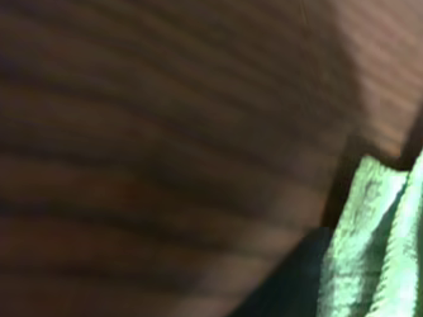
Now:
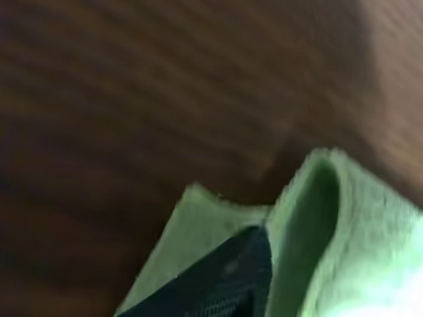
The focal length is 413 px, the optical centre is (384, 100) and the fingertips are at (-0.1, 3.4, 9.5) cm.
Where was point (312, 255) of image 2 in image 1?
out of view
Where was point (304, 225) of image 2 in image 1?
out of view
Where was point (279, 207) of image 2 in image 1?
[414, 172]
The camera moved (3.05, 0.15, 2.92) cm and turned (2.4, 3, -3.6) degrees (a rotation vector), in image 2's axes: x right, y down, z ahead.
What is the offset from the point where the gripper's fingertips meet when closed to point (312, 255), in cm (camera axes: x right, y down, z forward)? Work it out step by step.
Match in image 1: out of view, so can't triangulate
Depth ≈ 10.9 cm
Right of the camera = (x − centre x) × depth ÷ focal length = (312 − 384) × 10.9 ÷ 413 = -1.9 cm
Down from the camera = (y − centre y) × depth ÷ focal length = (255 − 100) × 10.9 ÷ 413 = 4.1 cm
Offset = (right, down, depth) − fingertips = (-1.9, 4.1, 10.9) − (-0.1, 3.4, 9.5) = (-1.8, 0.7, 1.4) cm
Is that point where the fingertips would close? maybe
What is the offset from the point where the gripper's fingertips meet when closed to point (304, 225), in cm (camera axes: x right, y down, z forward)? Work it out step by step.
Match in image 1: out of view, so can't triangulate
Depth ≈ 11.0 cm
Right of the camera = (x − centre x) × depth ÷ focal length = (304 − 384) × 11.0 ÷ 413 = -2.1 cm
Down from the camera = (y − centre y) × depth ÷ focal length = (225 − 100) × 11.0 ÷ 413 = 3.3 cm
Offset = (right, down, depth) − fingertips = (-2.1, 3.3, 11.0) − (-0.1, 3.4, 9.5) = (-2.0, -0.1, 1.5) cm
Is that point where the fingertips would close? maybe
